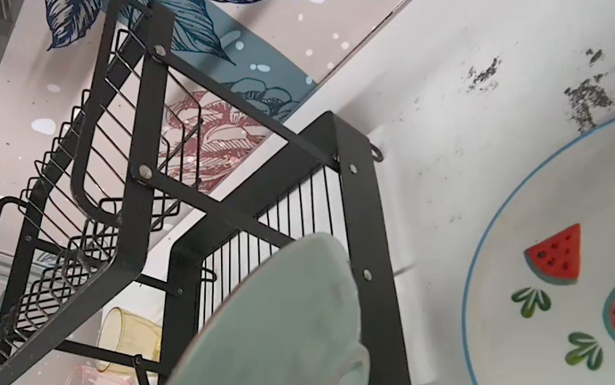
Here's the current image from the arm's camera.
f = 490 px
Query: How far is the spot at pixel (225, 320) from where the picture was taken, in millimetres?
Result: 103 millimetres
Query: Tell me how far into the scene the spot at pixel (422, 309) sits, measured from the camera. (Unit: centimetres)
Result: 39.3 centimetres
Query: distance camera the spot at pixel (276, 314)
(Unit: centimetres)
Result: 11.4 centimetres
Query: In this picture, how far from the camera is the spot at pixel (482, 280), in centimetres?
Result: 33.9 centimetres
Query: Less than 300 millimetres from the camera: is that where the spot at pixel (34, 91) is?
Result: nope
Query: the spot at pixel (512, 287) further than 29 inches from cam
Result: nope
